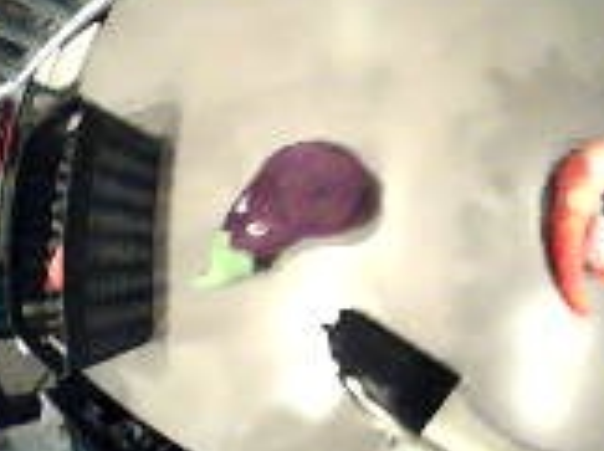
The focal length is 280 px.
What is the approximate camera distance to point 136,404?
0.372 m

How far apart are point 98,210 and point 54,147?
0.998 ft

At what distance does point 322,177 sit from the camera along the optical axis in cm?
21.1

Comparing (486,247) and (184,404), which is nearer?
(486,247)

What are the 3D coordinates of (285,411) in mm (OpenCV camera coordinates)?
(-18, 208, 280)

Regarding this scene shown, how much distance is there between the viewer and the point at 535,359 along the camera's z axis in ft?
0.638

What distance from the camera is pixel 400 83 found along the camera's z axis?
0.866ft

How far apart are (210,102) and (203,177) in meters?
0.109

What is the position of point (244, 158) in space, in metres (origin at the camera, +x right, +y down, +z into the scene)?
(-0.070, -0.080, 0.328)

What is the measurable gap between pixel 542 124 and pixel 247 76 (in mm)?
347

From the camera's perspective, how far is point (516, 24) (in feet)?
0.706

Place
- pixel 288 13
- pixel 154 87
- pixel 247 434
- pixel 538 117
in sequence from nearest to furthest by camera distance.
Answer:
pixel 538 117, pixel 247 434, pixel 288 13, pixel 154 87

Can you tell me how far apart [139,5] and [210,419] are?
85.7 cm

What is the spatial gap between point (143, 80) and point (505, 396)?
0.685 m

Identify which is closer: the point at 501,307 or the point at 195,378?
the point at 501,307

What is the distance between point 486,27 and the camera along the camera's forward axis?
229mm

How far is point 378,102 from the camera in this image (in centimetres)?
27.2

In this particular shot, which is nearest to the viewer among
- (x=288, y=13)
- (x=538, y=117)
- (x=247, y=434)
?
(x=538, y=117)

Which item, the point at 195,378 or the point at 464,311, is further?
the point at 195,378

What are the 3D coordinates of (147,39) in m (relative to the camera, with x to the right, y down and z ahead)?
(-0.317, -0.378, 0.454)

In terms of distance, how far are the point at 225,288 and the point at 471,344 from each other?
26.4 cm

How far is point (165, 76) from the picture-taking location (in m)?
0.409

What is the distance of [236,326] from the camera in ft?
1.022
